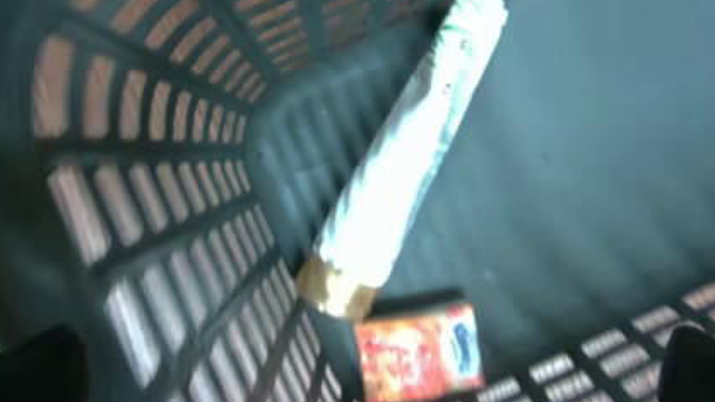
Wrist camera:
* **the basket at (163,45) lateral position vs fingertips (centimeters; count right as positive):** -7
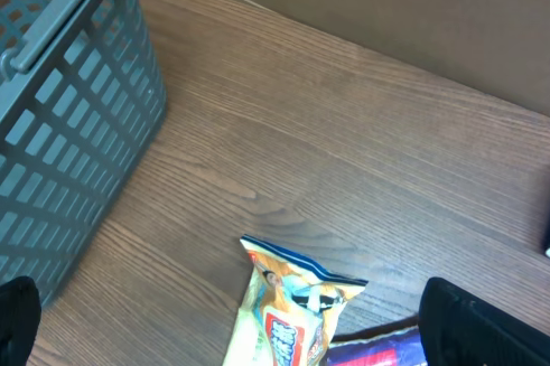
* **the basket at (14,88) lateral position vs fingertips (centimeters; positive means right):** -13
